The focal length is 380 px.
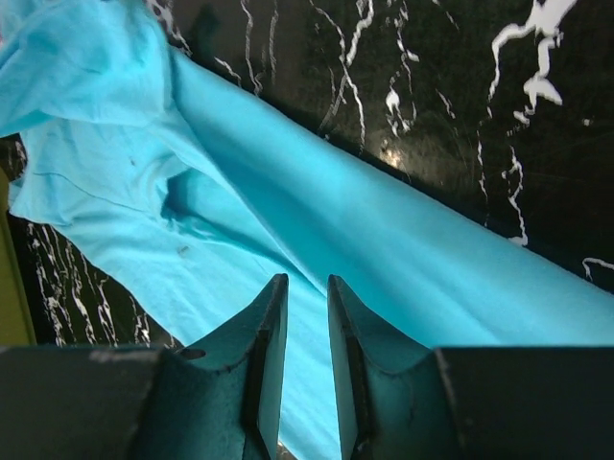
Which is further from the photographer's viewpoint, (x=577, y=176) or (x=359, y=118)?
(x=359, y=118)

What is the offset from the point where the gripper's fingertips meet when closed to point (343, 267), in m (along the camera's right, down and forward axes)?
(0.019, -0.001, 0.050)

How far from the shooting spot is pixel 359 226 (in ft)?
0.614

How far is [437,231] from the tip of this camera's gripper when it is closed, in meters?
0.064

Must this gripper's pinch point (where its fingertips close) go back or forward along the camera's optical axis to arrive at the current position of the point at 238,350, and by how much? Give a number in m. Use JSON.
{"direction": "back", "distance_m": 0.073}

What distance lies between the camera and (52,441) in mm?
29

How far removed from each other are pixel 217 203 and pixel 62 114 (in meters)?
0.140

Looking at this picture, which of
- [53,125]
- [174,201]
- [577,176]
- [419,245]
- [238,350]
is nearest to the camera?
[238,350]

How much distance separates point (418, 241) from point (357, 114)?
66mm

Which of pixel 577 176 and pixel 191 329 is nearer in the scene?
pixel 577 176

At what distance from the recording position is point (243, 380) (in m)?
0.061

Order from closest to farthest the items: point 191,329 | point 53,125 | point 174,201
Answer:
point 174,201
point 191,329
point 53,125

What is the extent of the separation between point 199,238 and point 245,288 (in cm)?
4.5

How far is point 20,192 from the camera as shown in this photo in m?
0.376

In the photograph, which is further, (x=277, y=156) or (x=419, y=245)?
(x=277, y=156)

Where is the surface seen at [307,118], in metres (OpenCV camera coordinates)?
(-0.002, -0.060, 0.193)

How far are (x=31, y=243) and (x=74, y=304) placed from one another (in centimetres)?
10.3

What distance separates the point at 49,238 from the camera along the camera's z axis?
1.383 ft

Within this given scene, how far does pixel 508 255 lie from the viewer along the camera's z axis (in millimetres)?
152

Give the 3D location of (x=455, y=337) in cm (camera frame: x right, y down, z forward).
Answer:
(6.8, 4.9, 17.7)

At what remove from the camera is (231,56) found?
21.0 cm

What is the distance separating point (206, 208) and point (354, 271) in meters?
0.113

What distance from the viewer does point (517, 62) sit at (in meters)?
0.137

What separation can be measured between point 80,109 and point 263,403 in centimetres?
26.6

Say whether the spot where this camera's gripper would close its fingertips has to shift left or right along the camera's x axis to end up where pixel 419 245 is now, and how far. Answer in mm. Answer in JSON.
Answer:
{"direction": "right", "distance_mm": 51}

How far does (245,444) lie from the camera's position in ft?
0.229

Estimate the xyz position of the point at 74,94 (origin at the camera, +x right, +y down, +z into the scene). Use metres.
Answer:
(-0.167, -0.099, 0.262)
